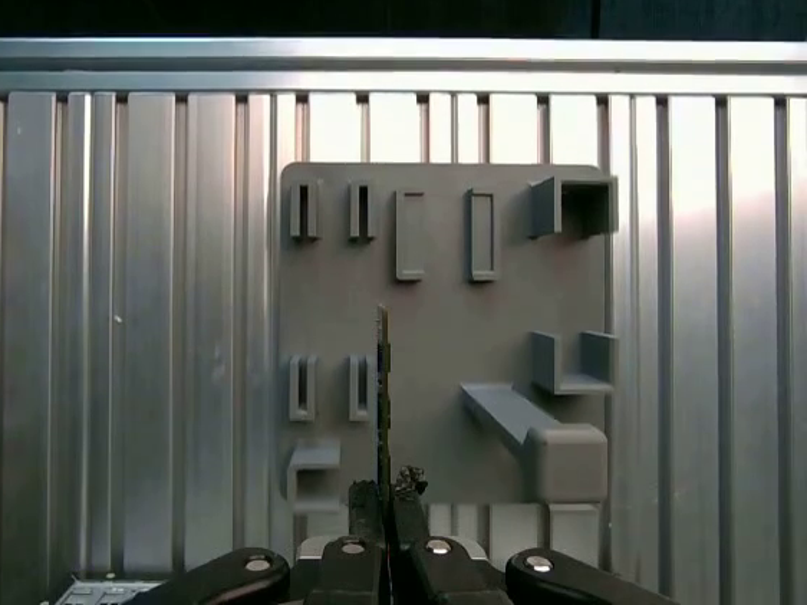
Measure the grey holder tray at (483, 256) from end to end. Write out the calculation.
True size ≈ 21.5 cm
Endpoints: (448, 165), (448, 502)
Apparent size = 502 - 165 = 337 px
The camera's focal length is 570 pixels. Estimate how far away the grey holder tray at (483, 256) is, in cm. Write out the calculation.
Depth = focal length × true size / apparent size = 570 × 21.5 / 337 = 36.4 cm
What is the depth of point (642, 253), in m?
0.37
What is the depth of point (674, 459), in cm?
36.6
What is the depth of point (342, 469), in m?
0.36
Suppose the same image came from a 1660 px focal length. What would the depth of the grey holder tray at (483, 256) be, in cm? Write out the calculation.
Depth = focal length × true size / apparent size = 1660 × 21.5 / 337 = 105.9 cm
